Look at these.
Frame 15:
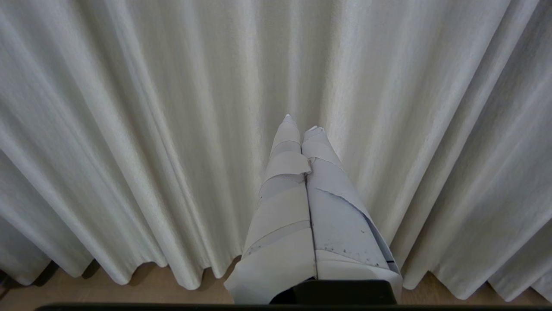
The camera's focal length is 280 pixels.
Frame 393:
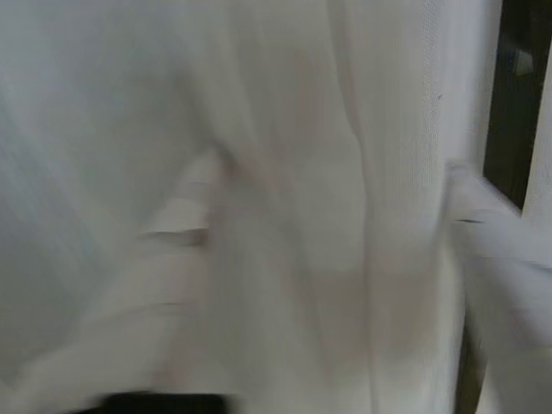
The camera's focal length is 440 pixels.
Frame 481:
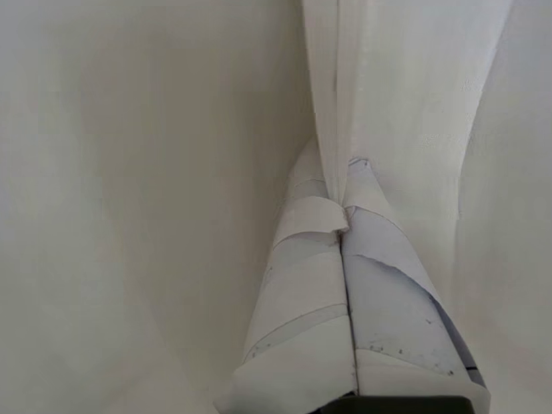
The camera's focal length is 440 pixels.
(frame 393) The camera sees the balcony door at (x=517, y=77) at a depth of 0.176 meters.
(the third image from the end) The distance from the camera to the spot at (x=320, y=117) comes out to 0.668 meters.
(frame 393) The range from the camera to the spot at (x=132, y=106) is 0.193 meters.
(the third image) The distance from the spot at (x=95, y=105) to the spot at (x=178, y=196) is 0.060 meters.
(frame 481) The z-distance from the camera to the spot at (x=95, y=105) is 0.214 meters.
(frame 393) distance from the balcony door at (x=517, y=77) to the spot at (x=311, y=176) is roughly 0.097 meters
